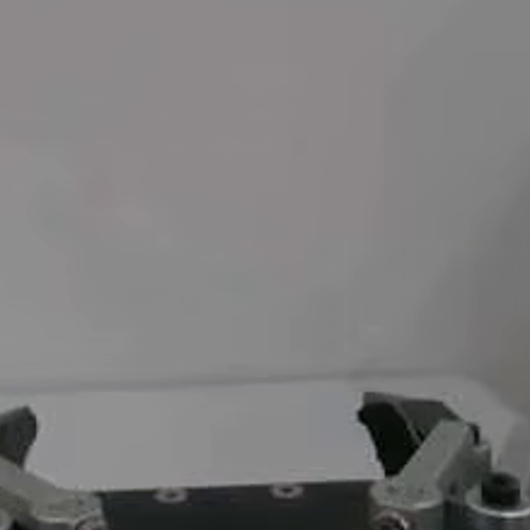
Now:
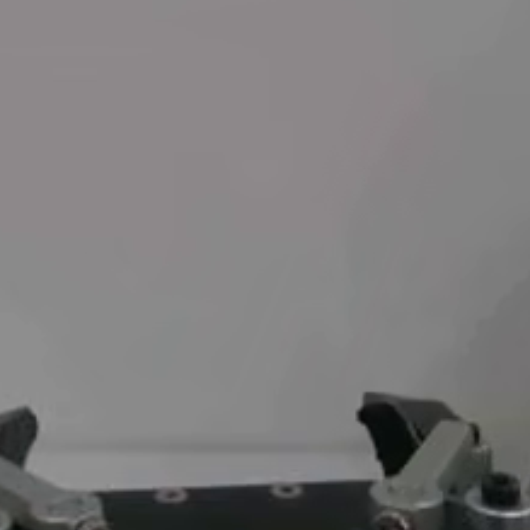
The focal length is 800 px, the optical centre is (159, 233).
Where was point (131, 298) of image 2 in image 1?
[125, 238]
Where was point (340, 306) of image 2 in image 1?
[333, 235]
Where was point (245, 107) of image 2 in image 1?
[231, 39]
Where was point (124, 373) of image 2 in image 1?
[122, 314]
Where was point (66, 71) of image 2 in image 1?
[48, 9]
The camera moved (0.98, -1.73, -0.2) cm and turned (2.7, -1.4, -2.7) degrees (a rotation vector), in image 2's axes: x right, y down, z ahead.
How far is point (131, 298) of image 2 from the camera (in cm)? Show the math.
Same point in image 1: (125, 238)
Lens distortion: small
Corrected for the turn = (125, 238) rotated by (-2.7, 1.4, 2.7) degrees = (143, 275)
Shift in y = 275 - 298 = -23 px
Pixels from centre = 275 - 233 = 42 px
Depth = (focal length * move down - pixels from centre * move ahead) / shift = (800 * (-1.73) - 42 * (-0.2)) / (-23) = (-1384 - (-8.4)) / (-23) = -1375.6 / (-23) = 59.8 cm
